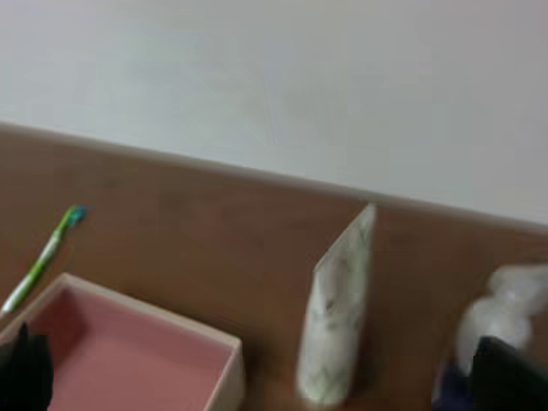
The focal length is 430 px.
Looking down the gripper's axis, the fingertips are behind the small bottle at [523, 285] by 17.9 centimetres.
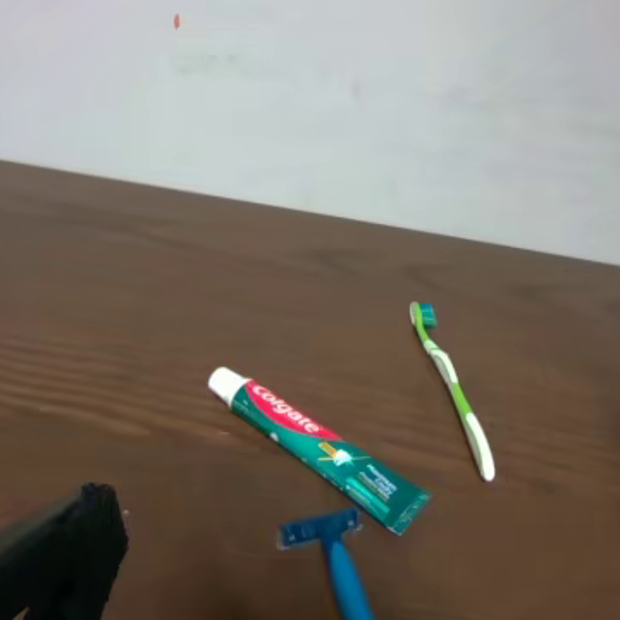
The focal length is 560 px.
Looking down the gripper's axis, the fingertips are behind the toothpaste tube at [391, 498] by 14.9 centimetres.
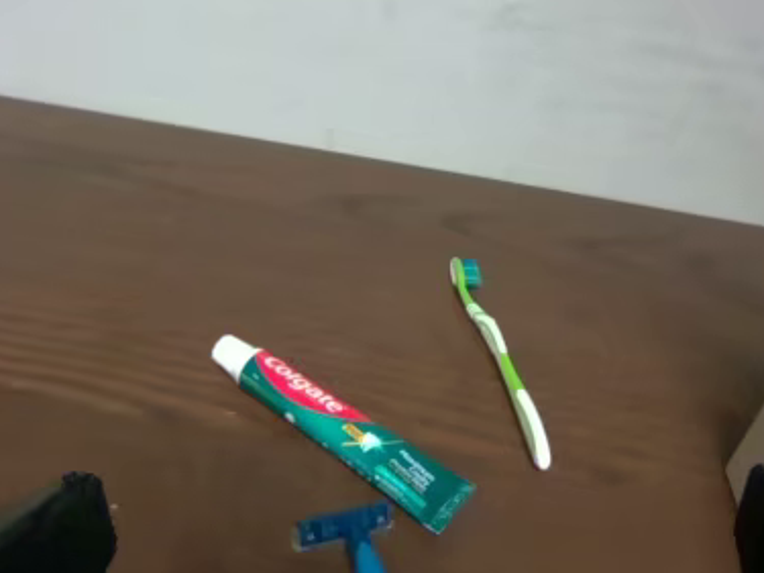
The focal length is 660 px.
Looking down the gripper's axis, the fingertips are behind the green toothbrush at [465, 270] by 33.7 centimetres.
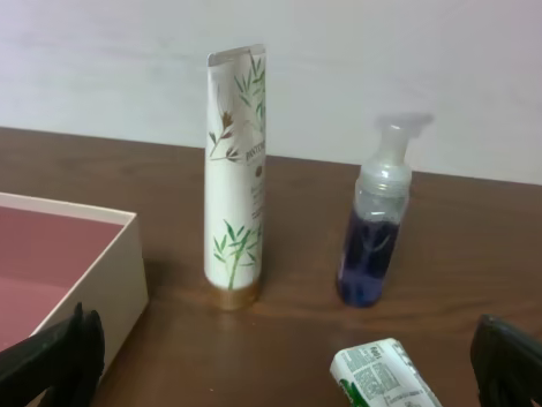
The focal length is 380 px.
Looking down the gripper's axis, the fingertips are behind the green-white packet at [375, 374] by 10.8 centimetres.
